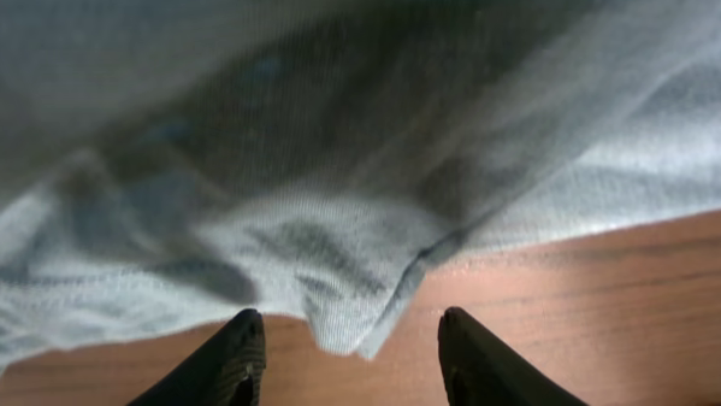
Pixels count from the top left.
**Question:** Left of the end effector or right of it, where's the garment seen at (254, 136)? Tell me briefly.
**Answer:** That's left.

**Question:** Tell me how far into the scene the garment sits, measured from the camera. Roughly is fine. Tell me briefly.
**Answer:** It's about 7 centimeters away.

